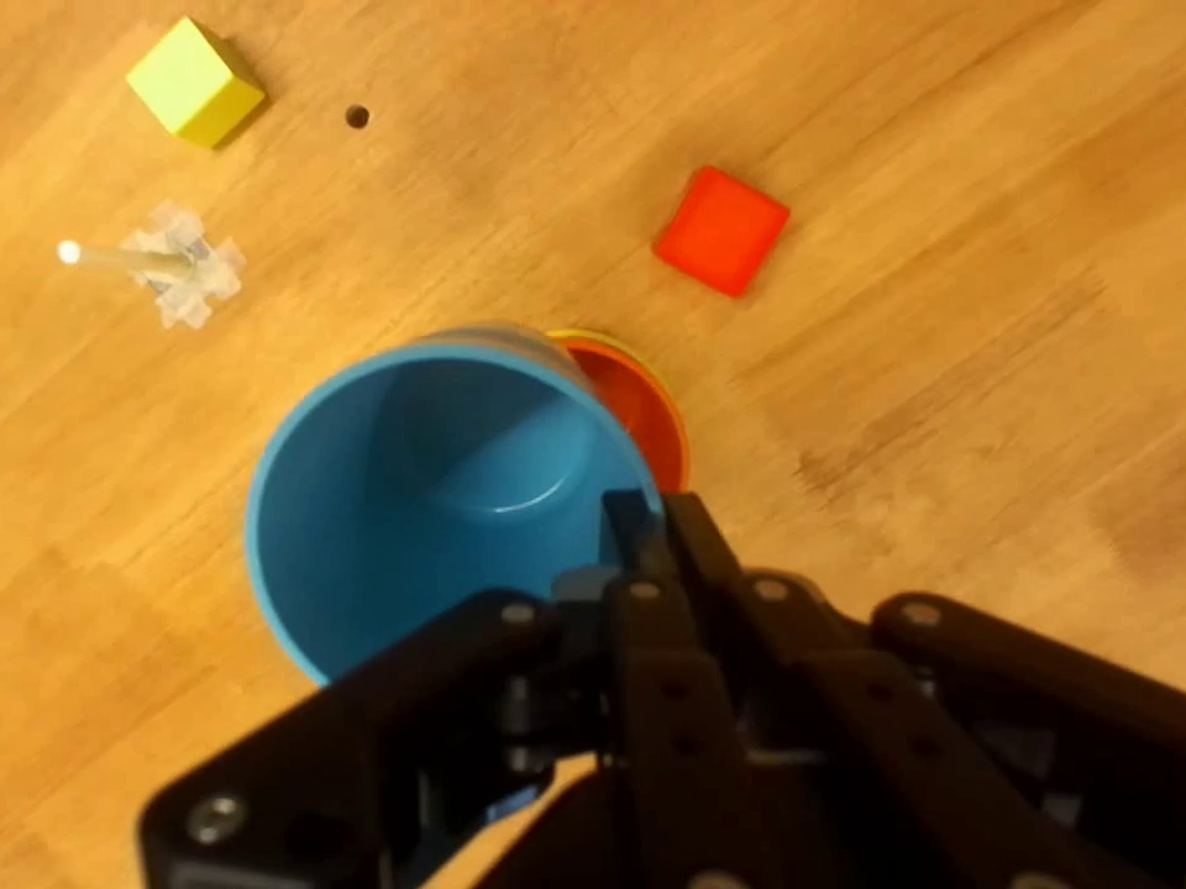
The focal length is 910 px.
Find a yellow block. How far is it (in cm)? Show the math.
Pixel: (194, 83)
Edge pixels: (160, 124), (232, 51)
Size in the image = sqrt((232 - 160)^2 + (124 - 51)^2) = 103 px
Real size ≈ 3.9 cm
Depth = focal length * real size / size in the image = 910 * 3.9 / 103 = 34.5 cm
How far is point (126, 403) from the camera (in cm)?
41.1
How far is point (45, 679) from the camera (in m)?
0.456
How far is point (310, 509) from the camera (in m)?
0.194
